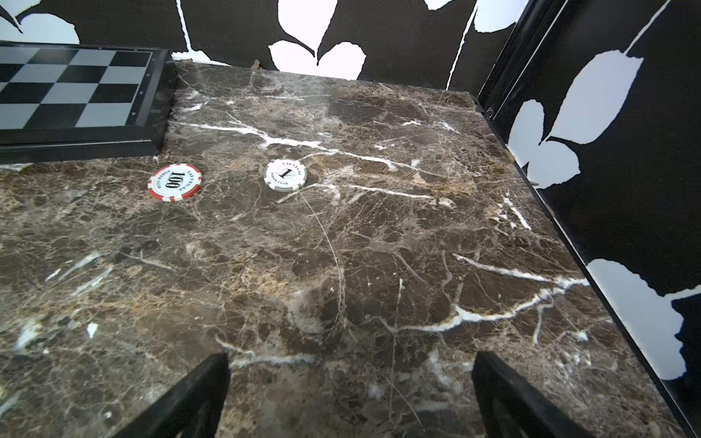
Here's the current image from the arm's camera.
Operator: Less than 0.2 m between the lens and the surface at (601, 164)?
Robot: No.
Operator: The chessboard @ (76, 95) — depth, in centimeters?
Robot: About 21.5 cm.
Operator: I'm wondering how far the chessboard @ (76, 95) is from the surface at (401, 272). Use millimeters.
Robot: About 312 mm.
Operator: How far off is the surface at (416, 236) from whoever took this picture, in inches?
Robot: About 8.2 in.
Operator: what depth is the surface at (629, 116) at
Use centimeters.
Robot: About 25.0 cm.
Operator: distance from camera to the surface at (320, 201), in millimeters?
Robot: About 213 mm.
